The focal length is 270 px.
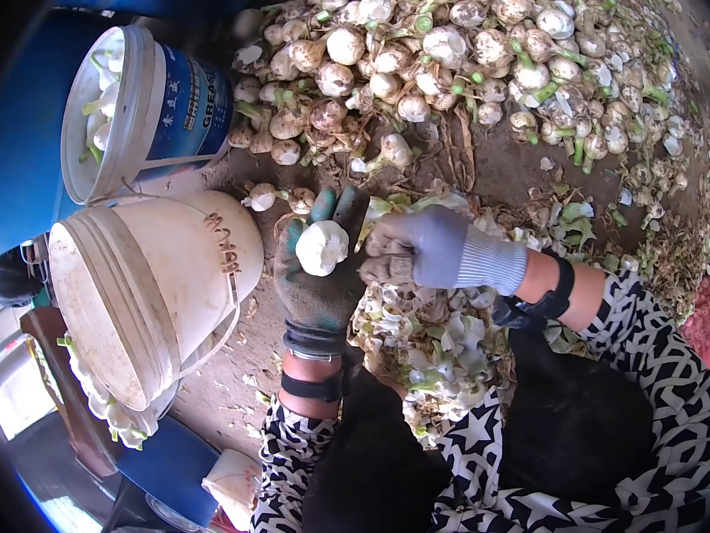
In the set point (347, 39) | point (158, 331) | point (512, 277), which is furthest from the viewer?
point (347, 39)

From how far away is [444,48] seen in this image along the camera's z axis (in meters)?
0.246

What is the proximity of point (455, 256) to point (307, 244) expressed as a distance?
13.4 centimetres

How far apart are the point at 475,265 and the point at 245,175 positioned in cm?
46.3

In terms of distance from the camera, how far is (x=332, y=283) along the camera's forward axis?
0.933ft

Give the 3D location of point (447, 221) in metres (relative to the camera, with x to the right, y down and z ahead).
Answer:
(0.080, -0.039, 0.227)

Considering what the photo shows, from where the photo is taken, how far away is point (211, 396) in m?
0.785

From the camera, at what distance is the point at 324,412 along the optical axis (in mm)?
290

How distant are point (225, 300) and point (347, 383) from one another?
0.242m

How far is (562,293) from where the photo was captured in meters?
0.206

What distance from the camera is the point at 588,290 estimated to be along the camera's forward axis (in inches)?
7.69

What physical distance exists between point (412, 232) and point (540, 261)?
127 mm

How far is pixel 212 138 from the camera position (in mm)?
409

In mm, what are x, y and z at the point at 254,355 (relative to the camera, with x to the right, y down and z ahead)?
(-266, 233, 662)

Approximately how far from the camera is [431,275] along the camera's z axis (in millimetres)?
232

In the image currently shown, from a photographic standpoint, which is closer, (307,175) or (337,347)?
(337,347)

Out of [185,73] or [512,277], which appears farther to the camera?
[185,73]

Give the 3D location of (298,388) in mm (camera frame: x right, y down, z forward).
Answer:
(-66, 138, 286)

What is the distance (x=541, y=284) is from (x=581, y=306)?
57 millimetres

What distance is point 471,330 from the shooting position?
0.405 meters

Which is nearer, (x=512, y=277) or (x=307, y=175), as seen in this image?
(x=512, y=277)

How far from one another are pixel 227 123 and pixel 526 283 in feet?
1.752

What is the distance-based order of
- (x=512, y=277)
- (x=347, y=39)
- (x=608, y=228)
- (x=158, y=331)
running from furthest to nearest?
(x=608, y=228)
(x=347, y=39)
(x=158, y=331)
(x=512, y=277)
